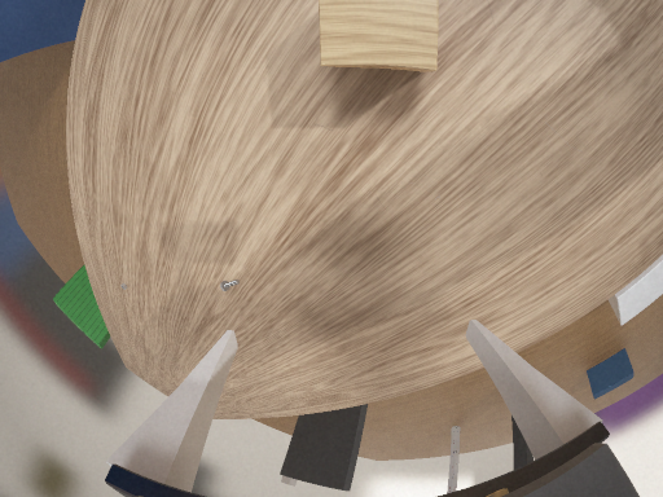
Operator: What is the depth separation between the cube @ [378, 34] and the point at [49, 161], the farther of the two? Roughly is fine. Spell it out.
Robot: one hundred six centimetres
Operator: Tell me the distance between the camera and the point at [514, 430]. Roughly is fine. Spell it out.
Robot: one hundred seven centimetres
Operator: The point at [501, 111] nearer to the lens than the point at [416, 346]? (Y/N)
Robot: Y
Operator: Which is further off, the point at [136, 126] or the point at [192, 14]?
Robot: the point at [136, 126]
